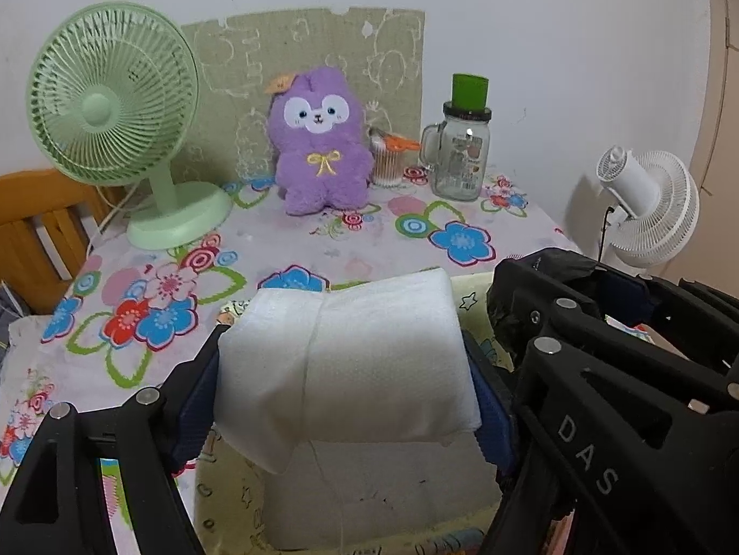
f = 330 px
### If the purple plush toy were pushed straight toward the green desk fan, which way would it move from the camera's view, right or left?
left

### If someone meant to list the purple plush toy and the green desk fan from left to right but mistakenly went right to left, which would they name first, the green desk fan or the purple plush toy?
the purple plush toy

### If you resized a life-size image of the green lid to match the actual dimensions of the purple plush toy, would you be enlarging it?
yes

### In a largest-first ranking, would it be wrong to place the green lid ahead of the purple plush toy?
yes

